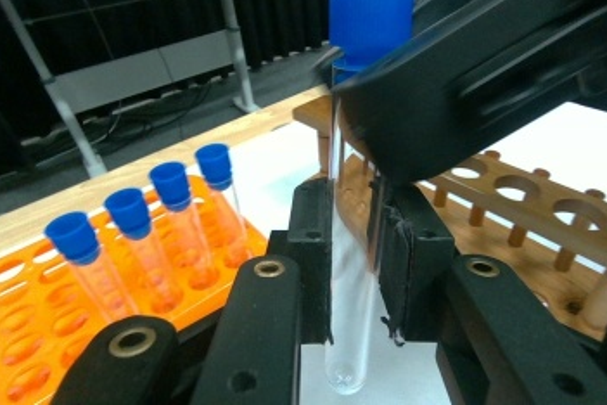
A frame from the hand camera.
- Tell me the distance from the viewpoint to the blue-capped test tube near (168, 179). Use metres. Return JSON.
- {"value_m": 0.166}
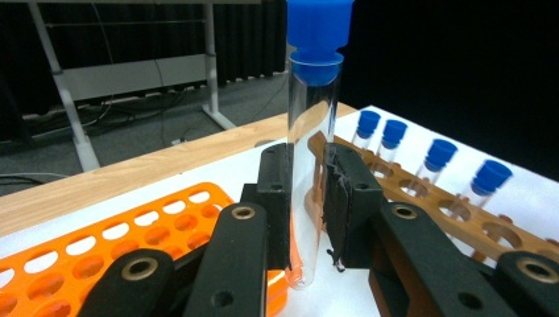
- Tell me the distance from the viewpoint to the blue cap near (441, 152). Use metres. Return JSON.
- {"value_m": 0.194}
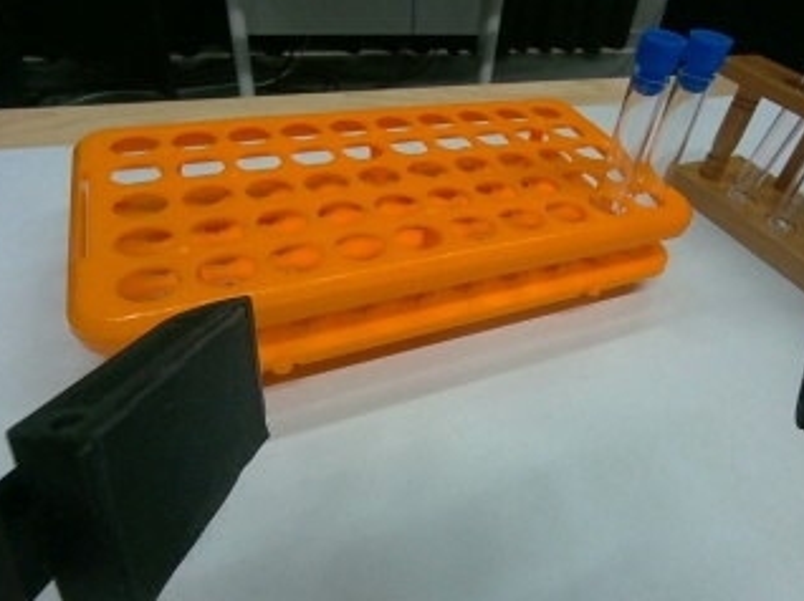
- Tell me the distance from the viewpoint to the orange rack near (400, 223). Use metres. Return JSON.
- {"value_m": 0.211}
